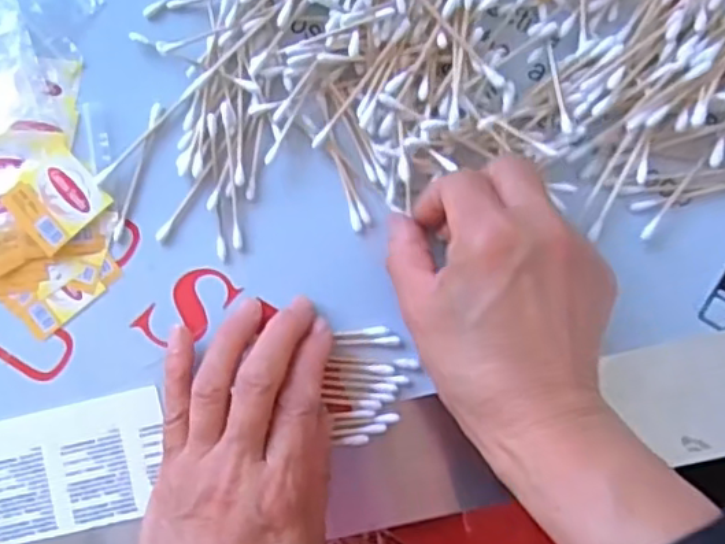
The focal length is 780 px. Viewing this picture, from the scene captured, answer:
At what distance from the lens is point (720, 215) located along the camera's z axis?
409 millimetres

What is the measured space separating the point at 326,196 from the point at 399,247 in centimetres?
4.5

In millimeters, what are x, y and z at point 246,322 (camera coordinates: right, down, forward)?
(-57, 24, 369)

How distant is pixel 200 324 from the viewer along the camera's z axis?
0.374 metres

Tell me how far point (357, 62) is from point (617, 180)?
0.133 meters

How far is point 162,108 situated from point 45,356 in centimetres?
13.7

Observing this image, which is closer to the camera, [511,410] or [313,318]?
[511,410]

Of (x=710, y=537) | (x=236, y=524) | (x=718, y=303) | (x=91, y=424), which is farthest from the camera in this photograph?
(x=718, y=303)

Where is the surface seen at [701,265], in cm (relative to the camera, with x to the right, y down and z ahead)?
(15.4, -0.4, 40.5)

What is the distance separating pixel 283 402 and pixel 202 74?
163 mm

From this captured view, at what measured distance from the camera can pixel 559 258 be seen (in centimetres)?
31.7

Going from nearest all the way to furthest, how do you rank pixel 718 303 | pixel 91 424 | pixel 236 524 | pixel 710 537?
pixel 710 537
pixel 236 524
pixel 91 424
pixel 718 303

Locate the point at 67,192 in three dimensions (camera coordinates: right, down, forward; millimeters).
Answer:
(-145, -39, 363)

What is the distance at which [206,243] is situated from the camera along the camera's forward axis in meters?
0.375

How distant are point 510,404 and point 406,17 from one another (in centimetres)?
18.2

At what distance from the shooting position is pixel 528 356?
30.8 centimetres

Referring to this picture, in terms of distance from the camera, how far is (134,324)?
0.371m

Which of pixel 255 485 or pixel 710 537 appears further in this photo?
pixel 255 485

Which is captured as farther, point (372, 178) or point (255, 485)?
point (372, 178)

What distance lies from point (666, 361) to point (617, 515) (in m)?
0.140

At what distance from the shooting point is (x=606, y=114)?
390 mm

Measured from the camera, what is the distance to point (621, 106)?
0.389 m

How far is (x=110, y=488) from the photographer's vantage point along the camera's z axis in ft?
1.204
